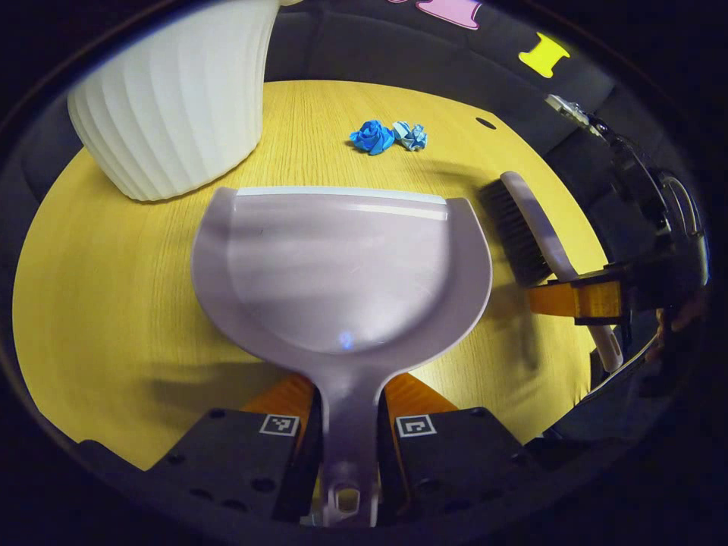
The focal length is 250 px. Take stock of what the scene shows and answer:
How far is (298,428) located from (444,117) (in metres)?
0.529

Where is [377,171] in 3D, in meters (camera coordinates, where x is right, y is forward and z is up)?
(0.016, 0.238, 0.123)

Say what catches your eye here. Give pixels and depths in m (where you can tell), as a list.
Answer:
- pale lilac dustpan [340,265]: 0.168 m
- table [98,303]

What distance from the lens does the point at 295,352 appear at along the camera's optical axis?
13.2 centimetres

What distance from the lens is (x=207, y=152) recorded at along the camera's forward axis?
5.95 inches

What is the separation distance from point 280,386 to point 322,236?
11.8 cm

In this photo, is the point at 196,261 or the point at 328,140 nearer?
the point at 196,261

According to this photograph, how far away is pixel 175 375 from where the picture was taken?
121 millimetres

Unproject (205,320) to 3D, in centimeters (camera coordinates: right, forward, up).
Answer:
(-11.3, 14.4, -3.9)

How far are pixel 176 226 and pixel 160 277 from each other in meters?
0.057

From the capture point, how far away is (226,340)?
0.143m

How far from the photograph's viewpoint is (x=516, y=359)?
181 mm

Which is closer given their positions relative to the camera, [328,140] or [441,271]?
[441,271]

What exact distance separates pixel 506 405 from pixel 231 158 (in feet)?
1.201

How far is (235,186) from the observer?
0.197m

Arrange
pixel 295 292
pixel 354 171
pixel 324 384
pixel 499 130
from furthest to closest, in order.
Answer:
1. pixel 499 130
2. pixel 354 171
3. pixel 295 292
4. pixel 324 384

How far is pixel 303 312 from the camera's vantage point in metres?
0.153

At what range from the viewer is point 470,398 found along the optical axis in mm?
159
